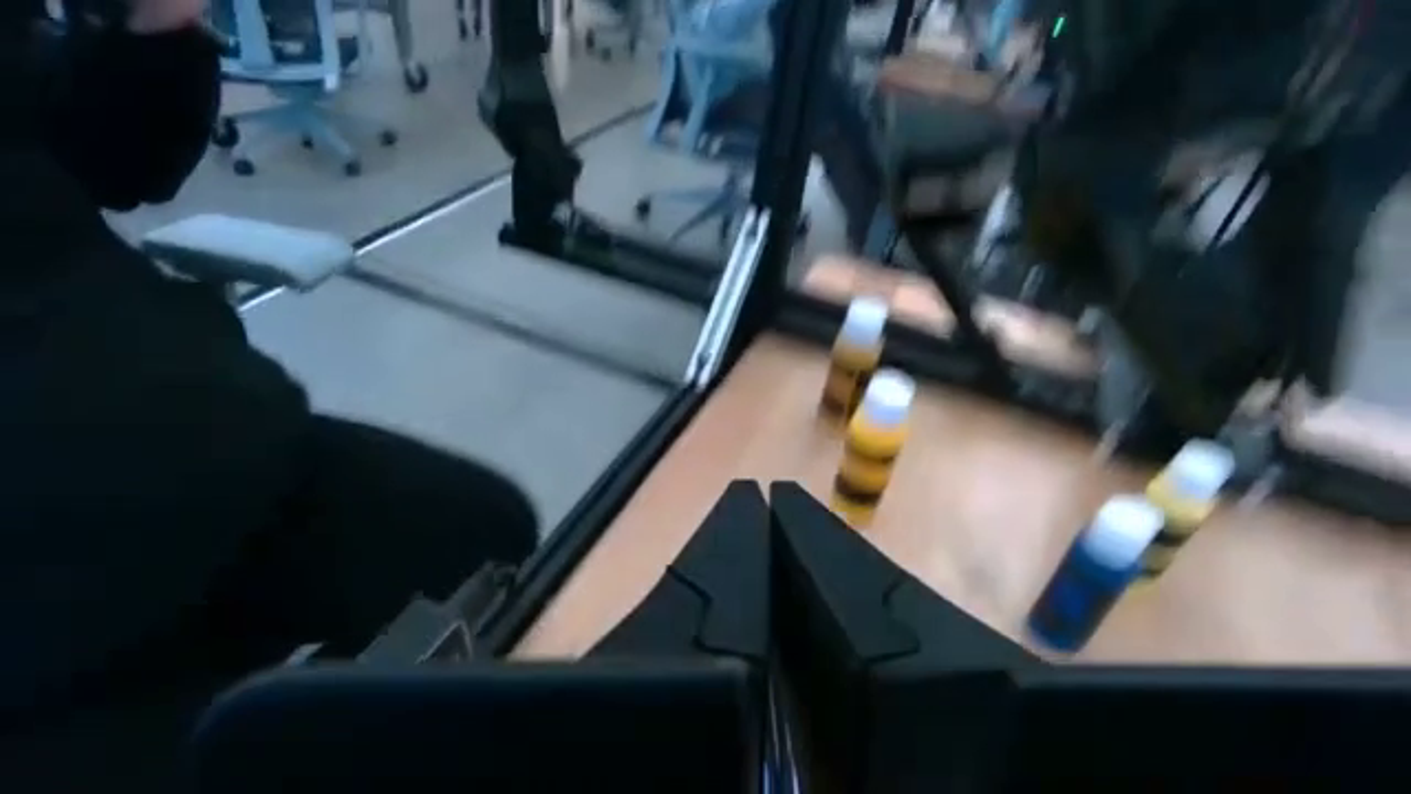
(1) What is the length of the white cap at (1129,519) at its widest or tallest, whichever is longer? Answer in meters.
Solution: 0.041 meters
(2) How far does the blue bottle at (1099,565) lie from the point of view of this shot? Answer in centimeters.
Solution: 37.2 centimeters
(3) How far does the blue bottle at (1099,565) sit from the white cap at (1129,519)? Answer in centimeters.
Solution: 2.9 centimeters
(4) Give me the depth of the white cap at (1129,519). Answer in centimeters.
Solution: 36.5 centimeters
